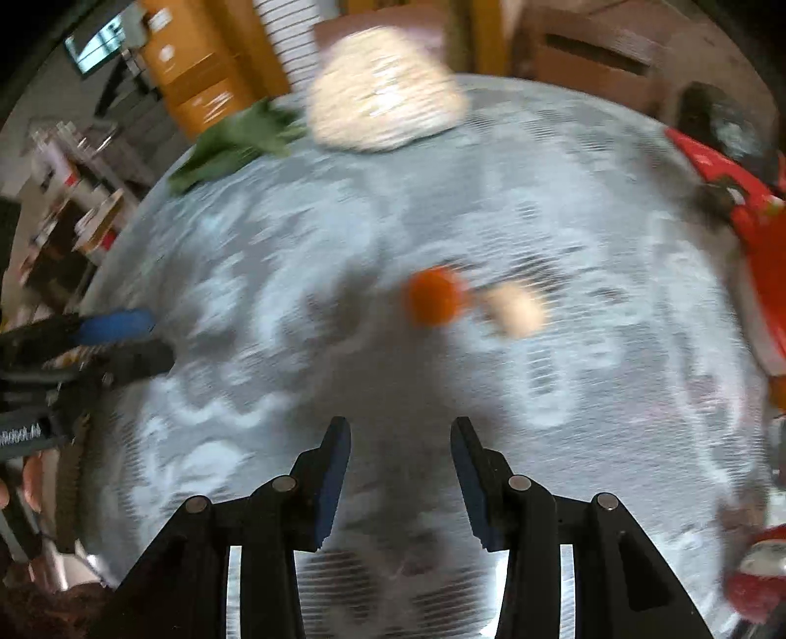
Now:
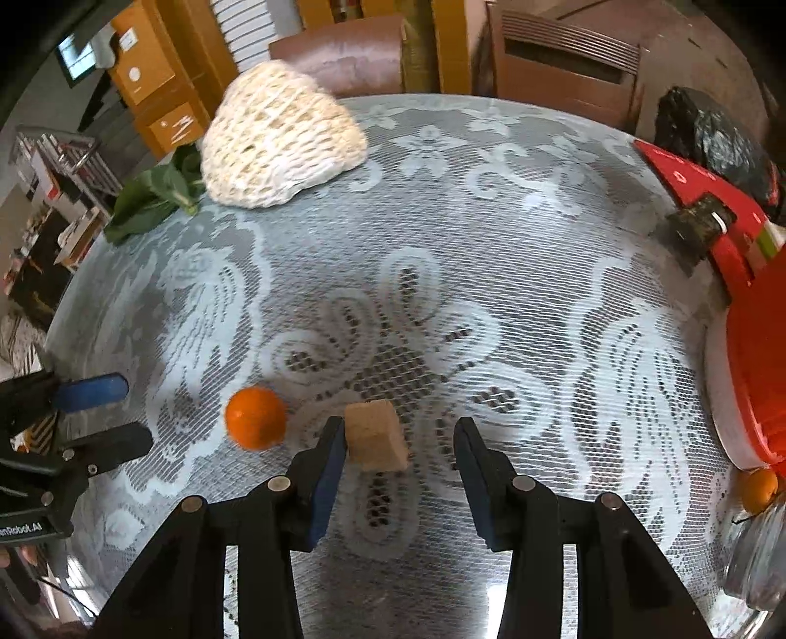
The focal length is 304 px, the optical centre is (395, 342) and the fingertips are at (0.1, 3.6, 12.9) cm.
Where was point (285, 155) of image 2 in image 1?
[405, 105]
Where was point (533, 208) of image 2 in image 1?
[599, 172]
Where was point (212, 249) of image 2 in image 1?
[322, 183]
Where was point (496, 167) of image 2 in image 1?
[567, 139]
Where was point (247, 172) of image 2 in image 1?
[364, 117]
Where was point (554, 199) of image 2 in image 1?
[613, 167]
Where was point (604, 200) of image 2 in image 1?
[649, 171]
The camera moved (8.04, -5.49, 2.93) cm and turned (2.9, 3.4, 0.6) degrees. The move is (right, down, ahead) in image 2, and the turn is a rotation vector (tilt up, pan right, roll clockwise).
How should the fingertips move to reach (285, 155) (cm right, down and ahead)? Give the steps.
Match in image 1: (405, 105)
Lens distortion: too large to triangulate
Depth by eye: about 19.9 cm
Right of the camera: about -8.8 cm
Down from the camera: about -15.1 cm
From the fingertips = (right, down, depth) - fingertips = (-8.8, -15.1, 19.9) - (0.1, 3.6, 12.9) = (-8.9, -18.7, 7.0) cm
Between the fingers? no
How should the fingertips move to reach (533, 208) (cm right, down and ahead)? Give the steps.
Match in image 1: (599, 172)
Lens distortion: too large to triangulate
Depth by eye: about 20.9 cm
Right of the camera: about 11.2 cm
Down from the camera: about -10.8 cm
From the fingertips = (right, down, depth) - fingertips = (11.2, -10.8, 20.9) - (0.1, 3.6, 12.9) = (11.1, -14.4, 8.0) cm
Between the fingers? no
